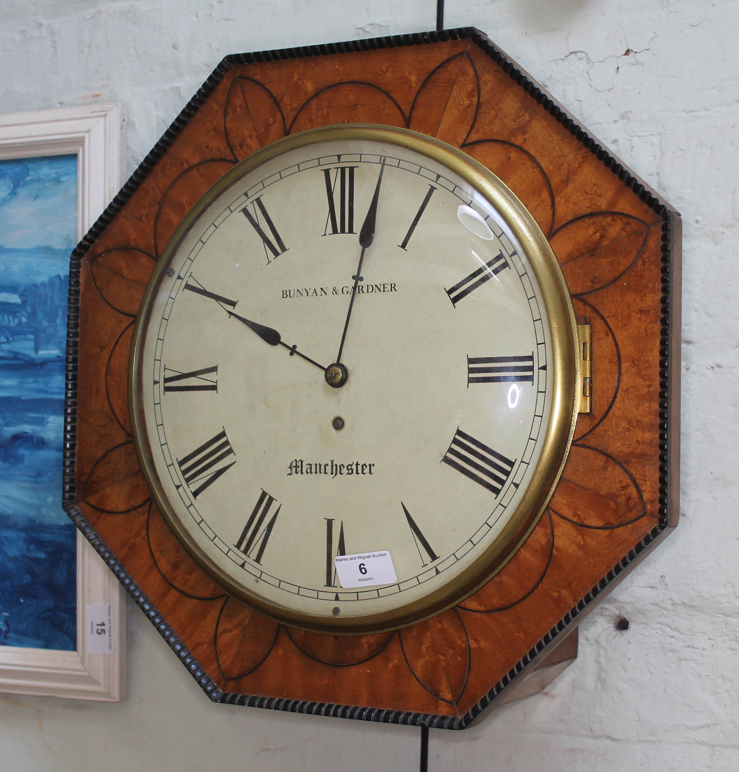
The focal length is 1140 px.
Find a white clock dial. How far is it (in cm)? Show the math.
Pixel: (350, 383)
Edges: (350, 128), (350, 630)
Span in the image = 630 - 128 = 502 px
Actual span ≈ 33.9 cm
Depth = focal length × actual span / span in the image = 1140 × 33.9 / 502 = 77.0 cm
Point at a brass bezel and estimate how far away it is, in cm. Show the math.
Pixel: (557, 417)
Edges: (360, 633), (437, 143)
Span in the image = √((437 - 360)² + (633 - 143)²) = 496 px
Actual span ≈ 32.1 cm
Depth = focal length × actual span / span in the image = 1140 × 32.1 / 496 = 73.8 cm
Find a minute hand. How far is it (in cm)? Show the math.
Pixel: (363, 245)
Edges: (337, 364), (384, 158)
Span in the image = √((384 - 337)² + (364 - 158)²) = 211 px
Actual span ≈ 14.3 cm
Depth = focal length × actual span / span in the image = 1140 × 14.3 / 211 = 77.3 cm
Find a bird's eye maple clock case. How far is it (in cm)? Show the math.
Pixel: (372, 380)
Edges: (345, 715), (404, 39)
Span in the image = √((404 - 345)² + (715 - 39)²) = 679 px
Actual span ≈ 45.5 cm
Depth = focal length × actual span / span in the image = 1140 × 45.5 / 679 = 76.4 cm
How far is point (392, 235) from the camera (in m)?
0.770
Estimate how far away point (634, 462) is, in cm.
71.6
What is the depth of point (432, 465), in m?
0.747
